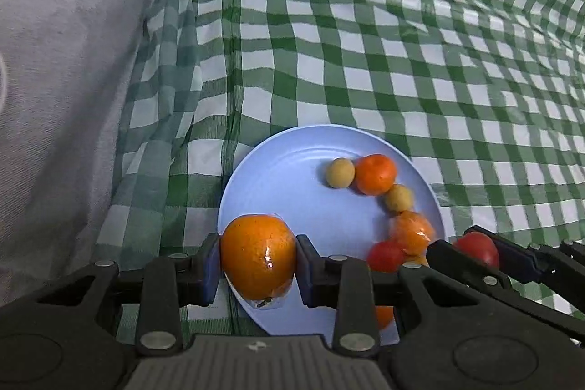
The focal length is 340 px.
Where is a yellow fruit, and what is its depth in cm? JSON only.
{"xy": [340, 174], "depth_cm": 28.5}
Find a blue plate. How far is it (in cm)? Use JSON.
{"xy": [283, 161], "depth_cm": 29.4}
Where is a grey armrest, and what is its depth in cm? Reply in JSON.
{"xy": [42, 84], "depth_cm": 18.4}
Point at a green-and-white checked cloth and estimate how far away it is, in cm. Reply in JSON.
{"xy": [429, 38], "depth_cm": 41.6}
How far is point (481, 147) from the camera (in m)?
0.344
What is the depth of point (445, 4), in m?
0.453
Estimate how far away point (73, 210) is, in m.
0.225
